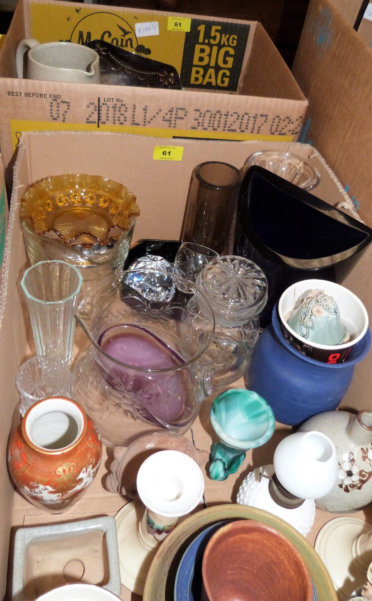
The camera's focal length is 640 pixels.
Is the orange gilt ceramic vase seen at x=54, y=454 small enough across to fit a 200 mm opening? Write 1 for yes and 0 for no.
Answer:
1
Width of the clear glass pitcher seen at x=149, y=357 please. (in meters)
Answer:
0.199 m
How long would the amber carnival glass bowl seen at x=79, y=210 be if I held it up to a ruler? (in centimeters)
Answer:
17.6 cm
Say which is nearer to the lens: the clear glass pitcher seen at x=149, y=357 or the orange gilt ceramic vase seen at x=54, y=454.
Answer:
The orange gilt ceramic vase
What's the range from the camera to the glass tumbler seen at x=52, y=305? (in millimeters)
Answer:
799 mm
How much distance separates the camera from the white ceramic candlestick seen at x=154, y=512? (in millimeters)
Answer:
660 mm
